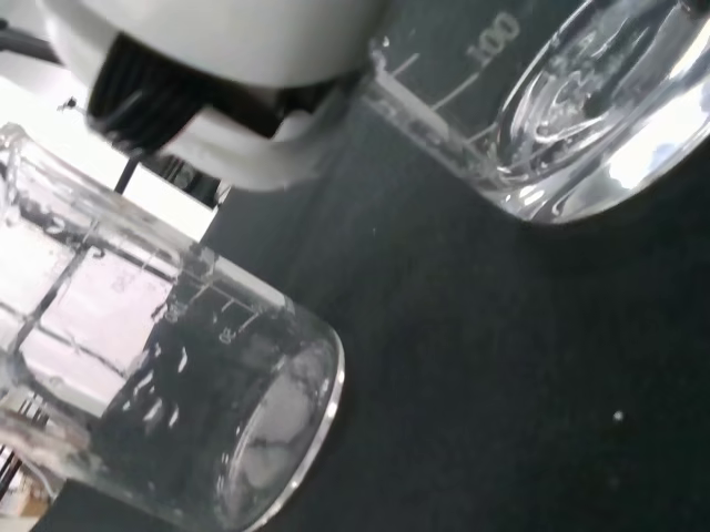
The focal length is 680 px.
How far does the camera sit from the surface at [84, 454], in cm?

About 14.5 centimetres from the camera.

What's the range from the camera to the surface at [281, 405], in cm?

It's 15.7 centimetres away.

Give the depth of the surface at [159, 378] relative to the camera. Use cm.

14.8 centimetres from the camera.

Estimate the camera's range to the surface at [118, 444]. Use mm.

It's roughly 146 millimetres from the lens.

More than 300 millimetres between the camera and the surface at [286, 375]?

no

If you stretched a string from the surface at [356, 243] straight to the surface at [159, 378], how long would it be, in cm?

My estimate is 9.0 centimetres.

